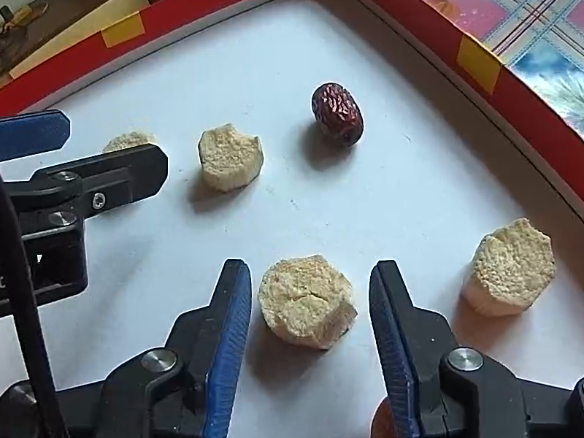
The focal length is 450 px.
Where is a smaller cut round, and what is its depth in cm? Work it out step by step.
Pixel: (305, 297)
Endpoints: (277, 335), (334, 268)
Size in the image = sqrt((334 - 277)**2 + (335 - 268)**2) = 88 px
Actual size ~ 2.7 cm
Depth = focal length * actual size / size in the image = 450 * 2.7 / 88 = 13.8 cm
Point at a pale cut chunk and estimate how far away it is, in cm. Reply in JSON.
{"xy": [512, 270], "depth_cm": 12.3}
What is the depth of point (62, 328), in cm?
15.1
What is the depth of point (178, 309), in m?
0.150
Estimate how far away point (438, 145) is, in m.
0.177
